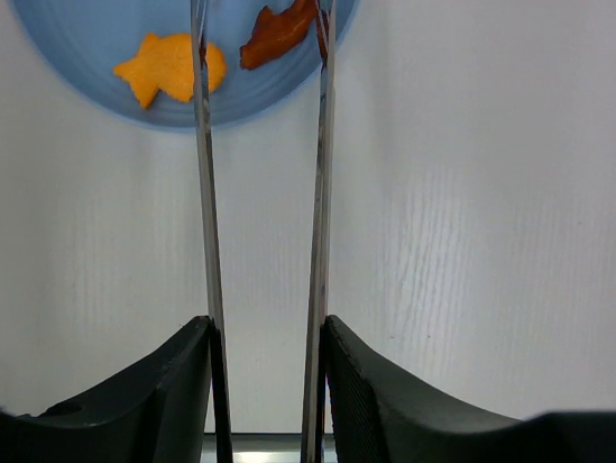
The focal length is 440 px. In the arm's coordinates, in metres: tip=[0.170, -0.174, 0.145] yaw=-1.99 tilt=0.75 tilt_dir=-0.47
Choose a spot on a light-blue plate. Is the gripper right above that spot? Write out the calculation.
Light-blue plate: pixel (83, 36)
Where the gripper would land: (258, 275)
Offset right in the picture ≈ -0.101 m
Offset up in the picture ≈ 0.142 m
Picture right, in the arm's axes = (cos(yaw), sin(yaw)) = (cos(-1.99), sin(-1.99)) = (-0.407, -0.913)
Picture up, in the arm's axes = (-sin(yaw), cos(yaw)) = (0.913, -0.407)
Move = offset right × picture right + offset up × picture up = -0.101 × (-0.407, -0.913) + 0.142 × (0.913, -0.407) = (0.171, 0.034) m
New position = tip + move = (0.170, -0.174) + (0.171, 0.034) = (0.341, -0.140) m
Length of the move = √(0.171² + 0.034²) = 0.174 m
Lined up (within 0.02 m)? 0.174 ≥ 0.02, so no
